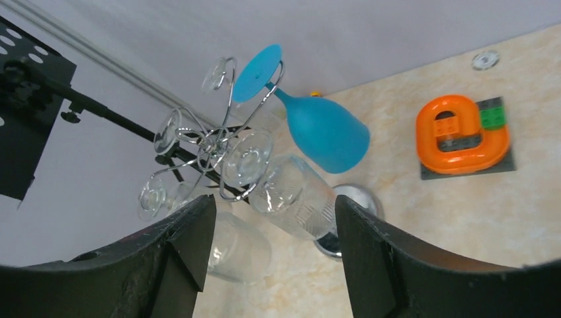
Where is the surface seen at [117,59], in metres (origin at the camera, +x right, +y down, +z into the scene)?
(-0.439, -0.273, 0.763)

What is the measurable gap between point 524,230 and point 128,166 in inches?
33.22

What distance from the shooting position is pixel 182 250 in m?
0.099

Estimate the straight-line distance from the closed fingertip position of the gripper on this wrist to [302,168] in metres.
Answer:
0.127

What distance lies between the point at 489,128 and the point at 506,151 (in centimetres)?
4.1

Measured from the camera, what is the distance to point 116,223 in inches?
29.00

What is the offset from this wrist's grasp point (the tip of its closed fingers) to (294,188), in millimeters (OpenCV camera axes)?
(17, 5, 114)

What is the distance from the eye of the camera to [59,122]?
26.36 inches

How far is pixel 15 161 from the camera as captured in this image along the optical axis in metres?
0.357

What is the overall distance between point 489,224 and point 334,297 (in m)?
0.269

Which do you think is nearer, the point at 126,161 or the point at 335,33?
the point at 335,33

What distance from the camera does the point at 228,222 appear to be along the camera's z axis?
309mm

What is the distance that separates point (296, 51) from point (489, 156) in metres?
0.419

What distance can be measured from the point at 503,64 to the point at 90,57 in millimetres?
914

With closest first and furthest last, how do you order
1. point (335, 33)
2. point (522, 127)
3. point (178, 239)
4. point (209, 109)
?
point (178, 239) < point (522, 127) < point (335, 33) < point (209, 109)

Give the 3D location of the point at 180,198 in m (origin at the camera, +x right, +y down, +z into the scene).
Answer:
(-0.123, 0.046, 0.351)

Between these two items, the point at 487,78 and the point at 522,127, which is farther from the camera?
the point at 487,78

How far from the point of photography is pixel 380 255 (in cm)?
8.3

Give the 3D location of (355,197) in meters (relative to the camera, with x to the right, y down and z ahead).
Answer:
(0.139, 0.068, 0.532)

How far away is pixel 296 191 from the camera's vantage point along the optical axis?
26.3cm

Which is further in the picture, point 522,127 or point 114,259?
point 522,127

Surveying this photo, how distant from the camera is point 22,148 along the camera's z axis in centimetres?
37.7

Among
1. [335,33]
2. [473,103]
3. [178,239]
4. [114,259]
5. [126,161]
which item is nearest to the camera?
[114,259]

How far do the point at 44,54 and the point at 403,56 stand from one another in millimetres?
714

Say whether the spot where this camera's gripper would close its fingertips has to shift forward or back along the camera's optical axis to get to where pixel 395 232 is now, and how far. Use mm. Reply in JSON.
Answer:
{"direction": "back", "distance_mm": 55}

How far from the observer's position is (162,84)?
0.838 m

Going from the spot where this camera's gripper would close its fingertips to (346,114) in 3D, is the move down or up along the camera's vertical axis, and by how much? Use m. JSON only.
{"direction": "up", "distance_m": 0.078}
